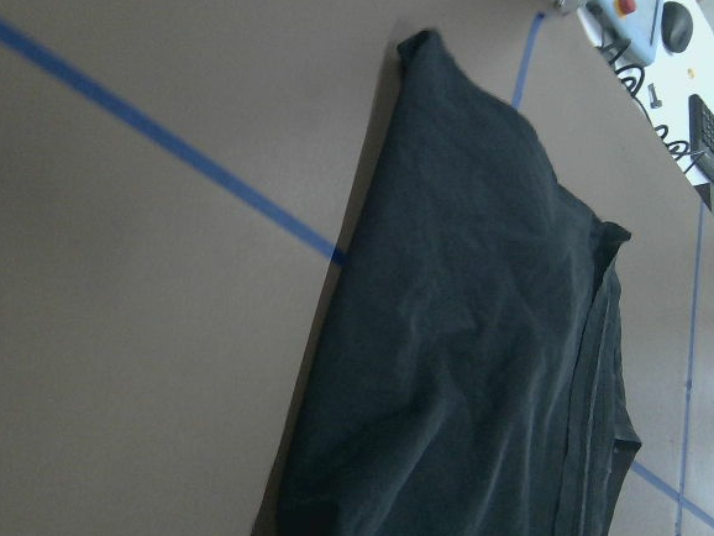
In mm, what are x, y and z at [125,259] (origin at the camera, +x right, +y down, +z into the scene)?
(-104, -4, 258)

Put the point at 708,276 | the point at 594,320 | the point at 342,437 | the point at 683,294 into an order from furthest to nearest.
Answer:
the point at 708,276 → the point at 683,294 → the point at 594,320 → the point at 342,437

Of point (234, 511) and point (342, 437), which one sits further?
point (342, 437)

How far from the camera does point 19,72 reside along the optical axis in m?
0.241

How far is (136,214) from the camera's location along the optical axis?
26.5 cm

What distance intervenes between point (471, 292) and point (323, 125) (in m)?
0.162

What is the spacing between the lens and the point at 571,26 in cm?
58.8

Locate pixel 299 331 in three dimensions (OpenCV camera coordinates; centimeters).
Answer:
(-3.2, 3.5, 31.5)

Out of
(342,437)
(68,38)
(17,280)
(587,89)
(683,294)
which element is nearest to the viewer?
(17,280)

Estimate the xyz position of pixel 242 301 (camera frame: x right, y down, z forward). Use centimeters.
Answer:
(-5.9, 1.7, 29.5)

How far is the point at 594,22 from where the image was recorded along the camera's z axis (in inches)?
34.58

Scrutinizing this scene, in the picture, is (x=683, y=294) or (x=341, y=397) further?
(x=683, y=294)

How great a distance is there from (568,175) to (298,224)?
1.051ft

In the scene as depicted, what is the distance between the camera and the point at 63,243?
242 mm

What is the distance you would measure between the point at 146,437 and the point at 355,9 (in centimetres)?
29.4

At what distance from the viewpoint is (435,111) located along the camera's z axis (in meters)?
0.419

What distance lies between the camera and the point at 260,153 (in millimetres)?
315

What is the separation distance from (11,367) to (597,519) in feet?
1.497

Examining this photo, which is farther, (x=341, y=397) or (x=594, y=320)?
(x=594, y=320)

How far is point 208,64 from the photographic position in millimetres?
302

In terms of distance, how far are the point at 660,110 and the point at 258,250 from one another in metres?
0.948

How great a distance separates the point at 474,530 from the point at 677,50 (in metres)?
1.060

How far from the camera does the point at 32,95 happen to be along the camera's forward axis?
0.243m
